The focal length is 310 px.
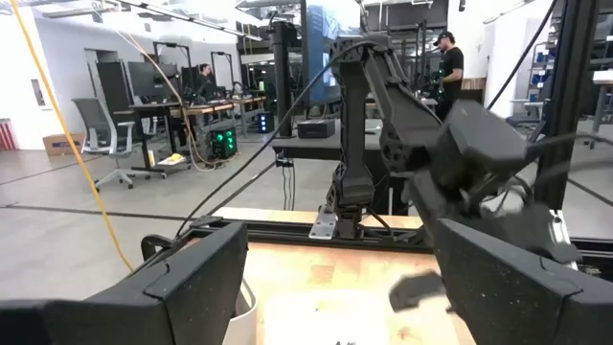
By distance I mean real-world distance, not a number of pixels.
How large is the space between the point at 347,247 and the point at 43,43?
6.56m

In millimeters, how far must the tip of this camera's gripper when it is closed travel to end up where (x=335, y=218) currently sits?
644

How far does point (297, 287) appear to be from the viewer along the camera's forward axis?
539 mm

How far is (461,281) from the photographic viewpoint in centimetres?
9.0

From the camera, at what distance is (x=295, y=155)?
107.6 cm

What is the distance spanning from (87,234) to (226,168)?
198.7 cm

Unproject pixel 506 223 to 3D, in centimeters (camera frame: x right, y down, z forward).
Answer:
(16.0, 3.9, 25.0)

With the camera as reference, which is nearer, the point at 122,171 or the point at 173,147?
the point at 122,171

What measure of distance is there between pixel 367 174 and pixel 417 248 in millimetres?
179

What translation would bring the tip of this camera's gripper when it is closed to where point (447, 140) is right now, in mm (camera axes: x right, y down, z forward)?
(116, -51, 172)

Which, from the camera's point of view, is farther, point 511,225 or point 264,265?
point 264,265

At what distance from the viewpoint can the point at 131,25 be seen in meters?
5.37

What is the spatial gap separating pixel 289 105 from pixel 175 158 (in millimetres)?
3700

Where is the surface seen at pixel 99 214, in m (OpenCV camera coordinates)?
(-2.077, 0.381, 3.042)

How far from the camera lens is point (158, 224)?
275.9 cm

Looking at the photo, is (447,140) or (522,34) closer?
(447,140)

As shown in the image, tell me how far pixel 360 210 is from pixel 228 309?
1.936 feet

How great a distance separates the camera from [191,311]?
69 millimetres

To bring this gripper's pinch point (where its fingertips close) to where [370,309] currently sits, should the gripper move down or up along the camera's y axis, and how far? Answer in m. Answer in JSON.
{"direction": "down", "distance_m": 0.150}

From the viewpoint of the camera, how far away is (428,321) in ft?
1.47

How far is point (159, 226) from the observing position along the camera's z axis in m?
2.74

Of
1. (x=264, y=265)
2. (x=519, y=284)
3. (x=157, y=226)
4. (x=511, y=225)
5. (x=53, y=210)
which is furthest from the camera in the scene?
(x=53, y=210)

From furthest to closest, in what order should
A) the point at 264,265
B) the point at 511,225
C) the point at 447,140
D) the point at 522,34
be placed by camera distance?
the point at 522,34, the point at 264,265, the point at 447,140, the point at 511,225

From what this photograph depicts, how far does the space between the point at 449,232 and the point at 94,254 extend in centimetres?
281.8

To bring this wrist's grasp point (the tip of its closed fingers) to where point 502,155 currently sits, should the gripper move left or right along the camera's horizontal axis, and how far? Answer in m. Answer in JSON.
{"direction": "right", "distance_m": 0.150}

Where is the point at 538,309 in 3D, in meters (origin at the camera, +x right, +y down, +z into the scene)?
(0.048, 0.028, 0.064)

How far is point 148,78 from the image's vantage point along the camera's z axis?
159.73 inches
